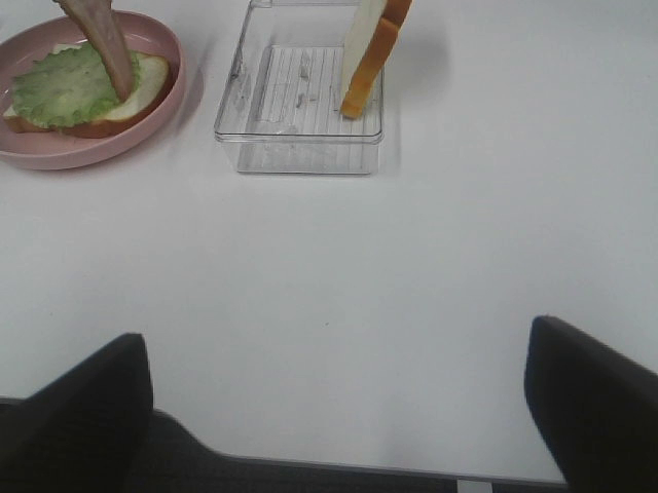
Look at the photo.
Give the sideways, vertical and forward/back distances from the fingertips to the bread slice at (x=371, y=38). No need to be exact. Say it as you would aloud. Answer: right thirty-nine millimetres, up sixty-seven millimetres, forward three hundred thirteen millimetres
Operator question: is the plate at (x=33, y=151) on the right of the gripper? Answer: no
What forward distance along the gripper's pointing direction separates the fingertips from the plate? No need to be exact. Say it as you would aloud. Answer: three hundred forty-seven millimetres
